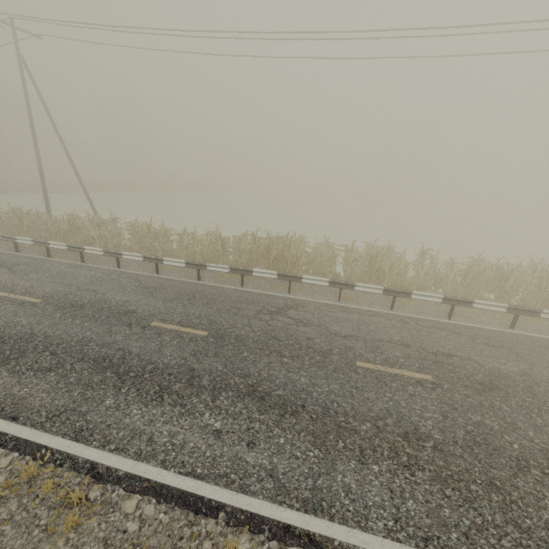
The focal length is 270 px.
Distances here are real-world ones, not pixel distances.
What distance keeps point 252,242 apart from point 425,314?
8064 mm

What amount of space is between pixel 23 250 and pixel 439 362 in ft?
62.7

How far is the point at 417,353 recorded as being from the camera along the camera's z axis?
7.52m

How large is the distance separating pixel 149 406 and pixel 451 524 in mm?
5272

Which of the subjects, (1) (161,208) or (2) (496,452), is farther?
(1) (161,208)

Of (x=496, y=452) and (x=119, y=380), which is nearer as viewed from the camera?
(x=496, y=452)

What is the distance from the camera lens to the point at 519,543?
12.2 ft

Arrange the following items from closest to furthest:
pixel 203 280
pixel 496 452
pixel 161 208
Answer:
pixel 496 452 < pixel 203 280 < pixel 161 208

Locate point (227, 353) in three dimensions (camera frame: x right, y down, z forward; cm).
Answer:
(-119, 202, 698)

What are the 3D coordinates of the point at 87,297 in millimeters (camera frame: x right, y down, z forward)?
(-6372, 776, 9375)

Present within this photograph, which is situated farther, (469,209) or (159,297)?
(469,209)

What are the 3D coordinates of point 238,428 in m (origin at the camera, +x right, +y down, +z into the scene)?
(-0.66, 2.84, 5.06)

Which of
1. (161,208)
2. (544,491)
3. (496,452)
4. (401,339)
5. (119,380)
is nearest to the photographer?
(544,491)

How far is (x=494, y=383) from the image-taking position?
655 centimetres

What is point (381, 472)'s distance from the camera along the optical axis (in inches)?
176

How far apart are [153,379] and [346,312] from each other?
254 inches

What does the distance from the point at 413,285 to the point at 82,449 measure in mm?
12422

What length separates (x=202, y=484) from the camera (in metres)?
4.19

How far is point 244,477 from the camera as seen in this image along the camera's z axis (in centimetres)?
430

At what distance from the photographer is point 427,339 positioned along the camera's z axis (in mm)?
8297

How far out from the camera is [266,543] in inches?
145
